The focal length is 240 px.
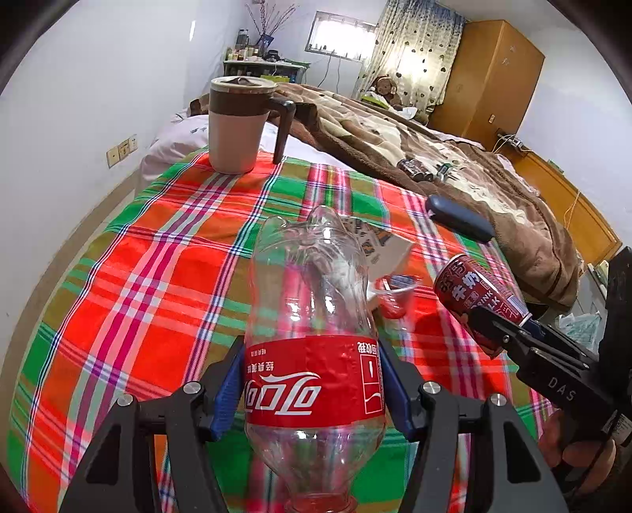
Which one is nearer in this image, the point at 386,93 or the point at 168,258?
the point at 168,258

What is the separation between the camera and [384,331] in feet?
0.637

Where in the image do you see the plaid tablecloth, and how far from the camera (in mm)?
(158, 284), 173 mm

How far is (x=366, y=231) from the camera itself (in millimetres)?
205

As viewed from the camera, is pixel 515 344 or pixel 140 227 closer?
pixel 515 344

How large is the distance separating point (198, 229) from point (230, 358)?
17.1 cm

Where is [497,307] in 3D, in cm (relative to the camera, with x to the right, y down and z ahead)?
(13.6, 2.3, 14.1)

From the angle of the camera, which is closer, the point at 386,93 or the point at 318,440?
the point at 318,440

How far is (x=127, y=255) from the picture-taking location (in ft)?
0.595

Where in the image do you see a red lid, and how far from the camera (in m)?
(395, 292), 0.172 m

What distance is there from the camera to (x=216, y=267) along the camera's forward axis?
7.73 inches

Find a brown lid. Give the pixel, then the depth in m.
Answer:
(239,102), 0.227 m

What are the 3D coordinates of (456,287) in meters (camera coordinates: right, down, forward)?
(0.115, 0.008, 0.172)

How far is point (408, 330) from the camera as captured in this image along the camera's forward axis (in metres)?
0.200

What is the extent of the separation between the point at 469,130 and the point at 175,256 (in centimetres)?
227.4

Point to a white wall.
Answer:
(79, 98)

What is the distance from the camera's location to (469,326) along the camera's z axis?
0.156 meters

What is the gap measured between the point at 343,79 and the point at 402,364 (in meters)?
2.757

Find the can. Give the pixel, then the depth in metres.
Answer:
[469,292], 0.161 metres

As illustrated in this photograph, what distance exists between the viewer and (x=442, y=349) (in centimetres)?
19.4

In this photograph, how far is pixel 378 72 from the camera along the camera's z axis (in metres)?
1.724

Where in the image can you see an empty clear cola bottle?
(311, 315)
